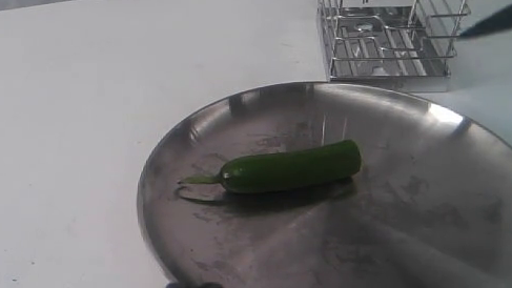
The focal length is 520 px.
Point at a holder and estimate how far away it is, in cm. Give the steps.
Location: (394, 16)
Edges: (319, 16), (466, 16)
Size in pixels = 466 - 319 = 147 px
True size ≈ 15.4 cm
Depth = focal length · true size / size in pixels = 520 · 15.4 / 147 = 54.5 cm
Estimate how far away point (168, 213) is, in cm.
34.9
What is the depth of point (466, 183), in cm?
35.5
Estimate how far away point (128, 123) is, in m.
0.443
